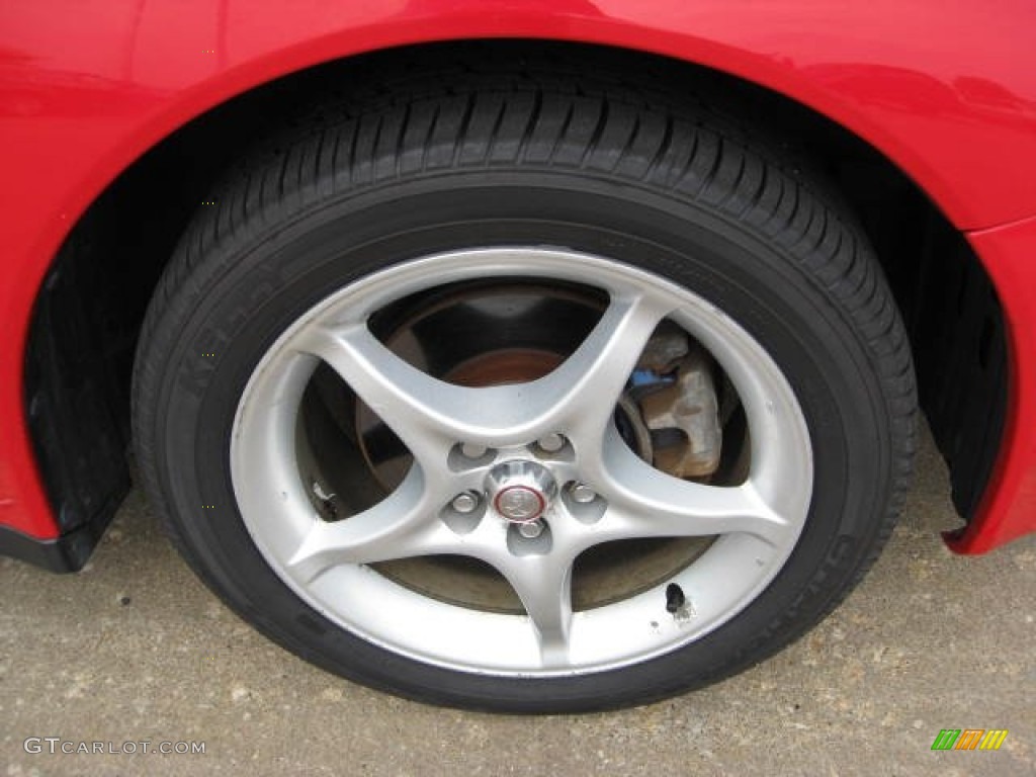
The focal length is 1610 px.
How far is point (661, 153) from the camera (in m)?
1.131
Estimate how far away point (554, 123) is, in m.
1.131
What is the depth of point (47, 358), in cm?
127.1
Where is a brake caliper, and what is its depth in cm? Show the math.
Position in the image: (679, 404)
Endpoints: (663, 327), (693, 477)
Size in the image = √((693 - 663)² + (477 - 327)²) = 153 px
Real size ≈ 12.9 cm
Depth = focal length · real size / size in the image = 1610 · 12.9 / 153 = 135.7 cm
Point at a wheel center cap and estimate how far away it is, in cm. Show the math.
Position in the image: (520, 490)
Endpoints: (486, 484), (555, 495)
Size in the image = √((555 - 486)² + (495 - 484)²) = 70 px
Real size ≈ 5.7 cm
Depth = focal length · real size / size in the image = 1610 · 5.7 / 70 = 131.1 cm
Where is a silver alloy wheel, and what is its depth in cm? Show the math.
Position in the image: (512, 442)
Endpoints: (230, 459), (810, 497)
Size in the image = √((810 - 230)² + (497 - 459)²) = 581 px
Real size ≈ 46.9 cm
Depth = focal length · real size / size in the image = 1610 · 46.9 / 581 = 130.0 cm
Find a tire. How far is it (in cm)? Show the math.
Position in the image: (519, 392)
Endpoints: (140, 379), (911, 411)
Size in the image = √((911 - 140)² + (411 - 379)²) = 772 px
Real size ≈ 60.3 cm
Depth = focal length · real size / size in the image = 1610 · 60.3 / 772 = 125.8 cm
